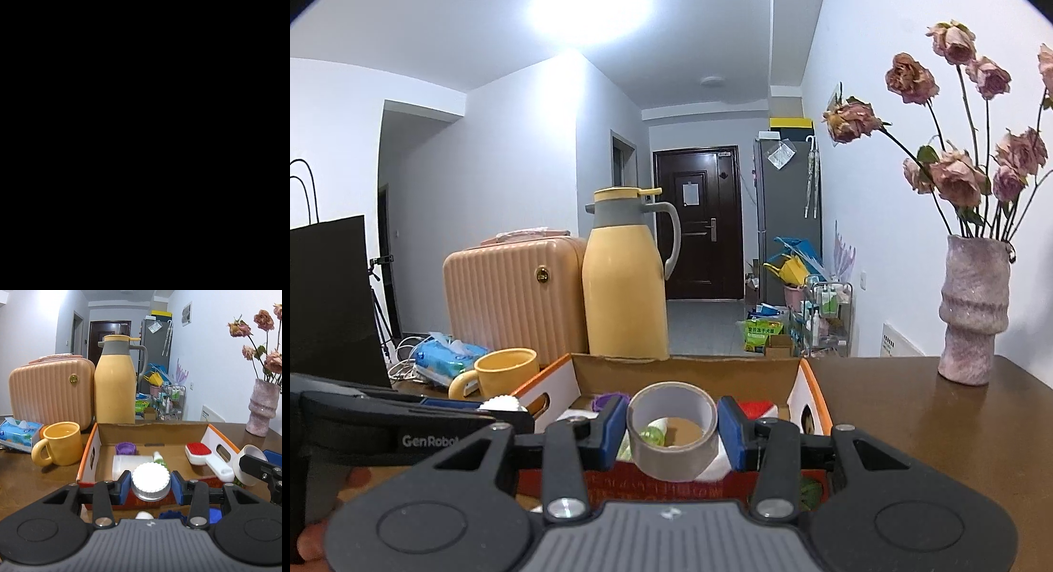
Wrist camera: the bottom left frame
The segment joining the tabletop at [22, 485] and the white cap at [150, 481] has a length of 31.3 cm.
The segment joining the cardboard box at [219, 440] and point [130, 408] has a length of 28.6 cm.
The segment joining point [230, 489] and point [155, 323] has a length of 311.2 cm.
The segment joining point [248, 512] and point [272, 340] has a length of 102.1 cm.
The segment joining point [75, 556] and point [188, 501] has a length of 7.8 cm.
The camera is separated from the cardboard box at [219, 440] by 38.9 cm.
